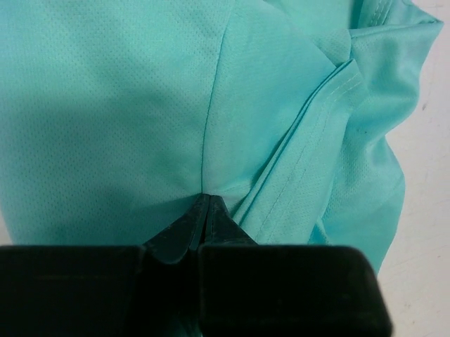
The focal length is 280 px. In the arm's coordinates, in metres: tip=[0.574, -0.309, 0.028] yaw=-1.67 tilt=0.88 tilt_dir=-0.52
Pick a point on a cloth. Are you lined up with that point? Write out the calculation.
Cloth: at (141, 105)
Where the gripper would land if lowered straight down: (209, 202)
Offset right in the picture ≈ -0.035 m
Offset up in the picture ≈ 0.049 m
Picture right, in the arm's axes = (cos(yaw), sin(yaw)) = (cos(-1.67), sin(-1.67)) = (-0.099, -0.995)
Picture up, in the arm's axes = (-sin(yaw), cos(yaw)) = (0.995, -0.099)
Move = offset right × picture right + offset up × picture up = -0.035 × (-0.099, -0.995) + 0.049 × (0.995, -0.099) = (0.052, 0.030) m
Goal = tip + move = (0.574, -0.309) + (0.052, 0.030) = (0.626, -0.279) m
Distance to move = √(0.052² + 0.030²) = 0.060 m
Lined up (within 0.02 m)? 0.060 ≥ 0.02, so no
